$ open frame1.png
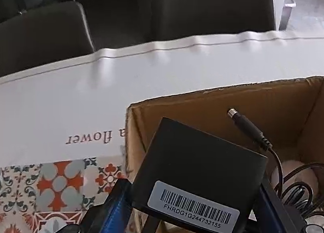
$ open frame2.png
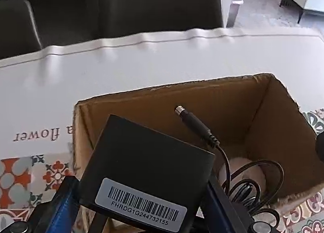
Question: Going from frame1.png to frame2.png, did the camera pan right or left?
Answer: right

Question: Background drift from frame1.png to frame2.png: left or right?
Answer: left

